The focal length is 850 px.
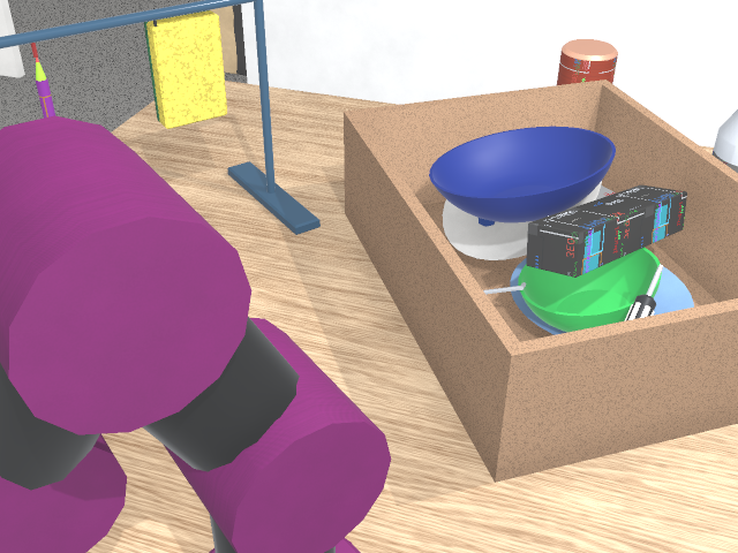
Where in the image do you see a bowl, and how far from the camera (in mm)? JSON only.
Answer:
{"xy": [589, 292], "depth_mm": 782}

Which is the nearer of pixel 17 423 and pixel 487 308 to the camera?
pixel 17 423

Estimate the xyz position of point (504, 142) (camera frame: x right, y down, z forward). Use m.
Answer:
(0.140, -0.139, 0.879)

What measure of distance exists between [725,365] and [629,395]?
0.079 m

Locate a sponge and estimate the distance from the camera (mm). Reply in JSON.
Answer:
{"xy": [187, 68], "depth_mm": 816}

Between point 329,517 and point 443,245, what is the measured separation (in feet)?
0.962

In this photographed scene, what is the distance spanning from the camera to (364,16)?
1349 mm

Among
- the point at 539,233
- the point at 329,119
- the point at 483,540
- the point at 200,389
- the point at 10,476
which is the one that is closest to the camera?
the point at 200,389

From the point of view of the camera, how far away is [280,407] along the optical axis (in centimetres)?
38.0

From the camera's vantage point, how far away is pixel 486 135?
916 mm

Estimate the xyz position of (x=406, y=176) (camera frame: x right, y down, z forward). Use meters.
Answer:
(0.040, -0.107, 0.915)

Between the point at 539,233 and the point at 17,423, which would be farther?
the point at 539,233

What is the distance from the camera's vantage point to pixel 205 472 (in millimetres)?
389

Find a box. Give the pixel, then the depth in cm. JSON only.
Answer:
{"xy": [604, 229], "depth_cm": 68.8}

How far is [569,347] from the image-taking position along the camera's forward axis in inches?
22.09

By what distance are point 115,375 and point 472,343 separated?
0.360m

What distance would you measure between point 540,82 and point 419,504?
0.882 meters

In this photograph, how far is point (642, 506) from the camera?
0.601m

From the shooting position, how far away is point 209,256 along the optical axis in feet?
0.963

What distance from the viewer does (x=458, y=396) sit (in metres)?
0.665
